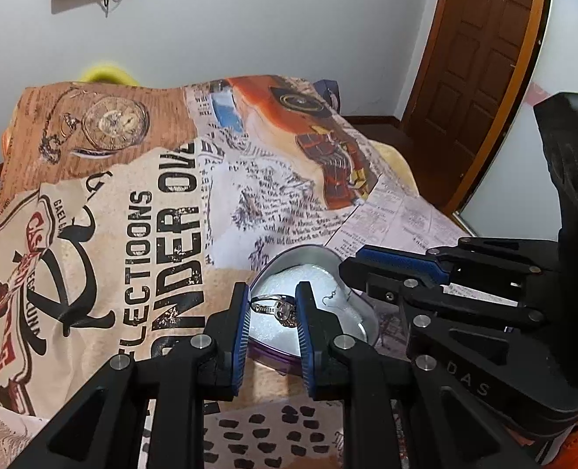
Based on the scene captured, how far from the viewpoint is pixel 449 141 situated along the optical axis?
1596 mm

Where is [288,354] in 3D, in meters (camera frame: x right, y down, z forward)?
(0.000, 0.075, 0.157)

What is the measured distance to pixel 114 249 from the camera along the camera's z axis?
0.197 m

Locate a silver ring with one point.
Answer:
(277, 307)

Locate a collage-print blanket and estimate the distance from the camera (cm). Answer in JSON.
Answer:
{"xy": [133, 221], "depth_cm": 21.9}

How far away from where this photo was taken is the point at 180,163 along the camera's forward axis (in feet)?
0.894

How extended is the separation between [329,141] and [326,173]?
15.8 cm

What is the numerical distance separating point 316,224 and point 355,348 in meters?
0.214

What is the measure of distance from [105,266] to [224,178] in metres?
0.148

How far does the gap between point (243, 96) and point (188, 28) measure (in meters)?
0.758

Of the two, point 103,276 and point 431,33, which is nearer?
point 103,276

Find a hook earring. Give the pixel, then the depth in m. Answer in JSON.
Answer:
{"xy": [332, 299], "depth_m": 0.200}

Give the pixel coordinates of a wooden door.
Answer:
[479,50]

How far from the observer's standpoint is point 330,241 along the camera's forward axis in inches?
10.36

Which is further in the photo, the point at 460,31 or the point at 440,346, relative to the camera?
the point at 460,31

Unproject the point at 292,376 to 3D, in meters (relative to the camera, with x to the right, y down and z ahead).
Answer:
(0.004, 0.101, 0.173)

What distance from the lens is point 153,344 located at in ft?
0.501

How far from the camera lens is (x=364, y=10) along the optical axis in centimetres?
115.5

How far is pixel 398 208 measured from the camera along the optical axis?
1.033ft

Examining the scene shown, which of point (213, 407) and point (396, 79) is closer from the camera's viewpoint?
point (213, 407)

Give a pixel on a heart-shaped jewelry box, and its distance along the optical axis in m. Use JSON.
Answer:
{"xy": [319, 260], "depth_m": 0.218}

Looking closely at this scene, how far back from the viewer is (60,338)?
5.08 inches
